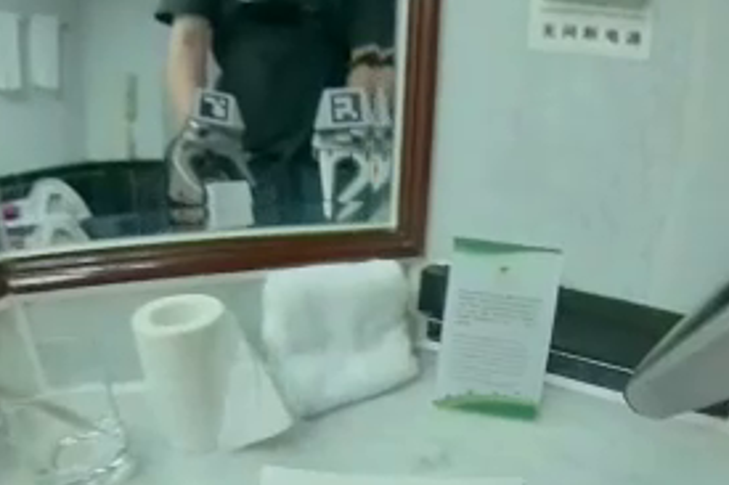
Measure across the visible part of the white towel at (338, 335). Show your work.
True size: about 11.7 cm
Edges: (329, 267), (347, 401)
Size in pixels = sqrt((347 - 329)^2 + (401 - 267)^2) = 135 px
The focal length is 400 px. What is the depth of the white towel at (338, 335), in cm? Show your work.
Distance from the camera = focal length * true size / size in pixels = 400 * 11.7 / 135 = 34.7 cm
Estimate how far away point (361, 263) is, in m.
0.364
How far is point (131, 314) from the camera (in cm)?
30.7
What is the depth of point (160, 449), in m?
0.272
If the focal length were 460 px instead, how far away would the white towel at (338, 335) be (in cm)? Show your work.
Distance from the camera = focal length * true size / size in pixels = 460 * 11.7 / 135 = 39.9 cm
